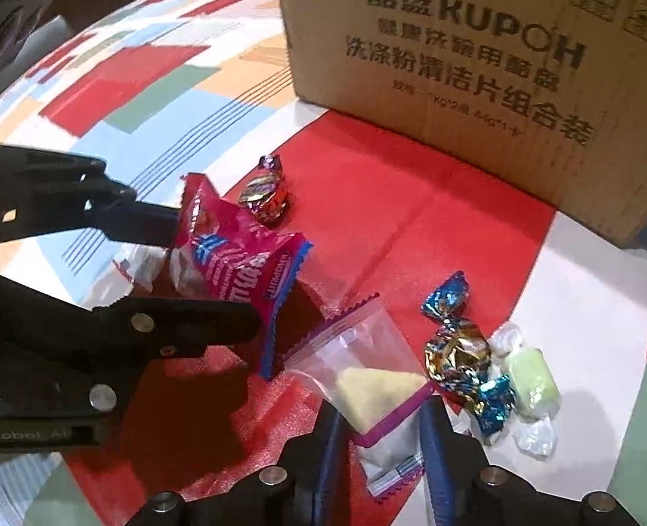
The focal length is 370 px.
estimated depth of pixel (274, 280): 0.125 meters.
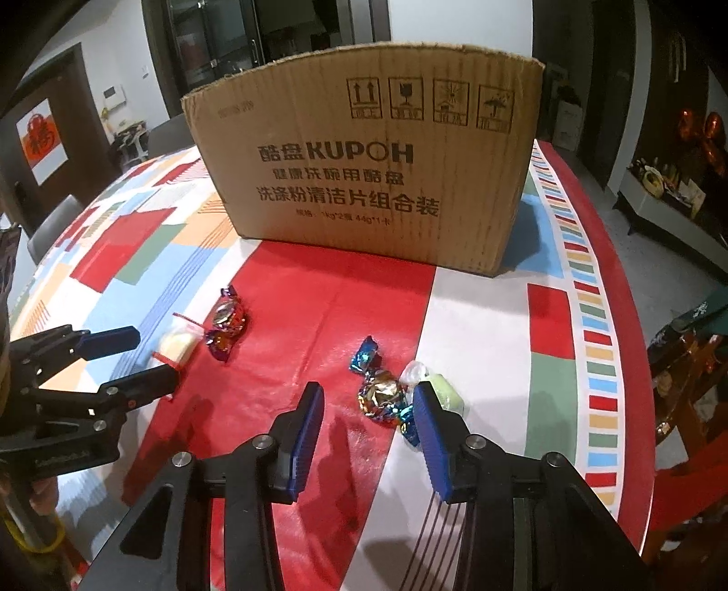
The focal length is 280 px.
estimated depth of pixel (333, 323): 0.180 meters.
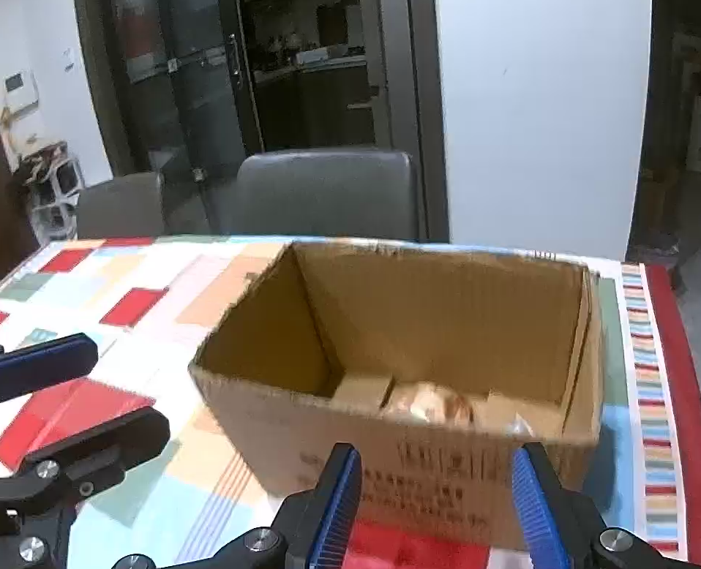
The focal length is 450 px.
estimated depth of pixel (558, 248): 1.356 meters.
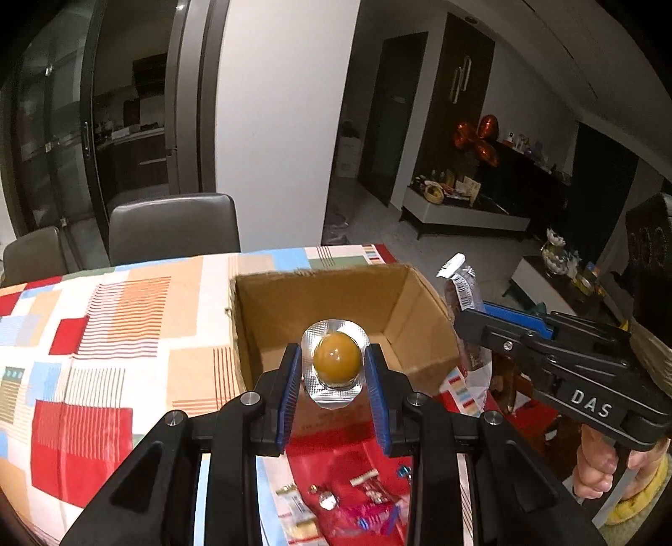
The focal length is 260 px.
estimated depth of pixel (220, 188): 1.146 meters.
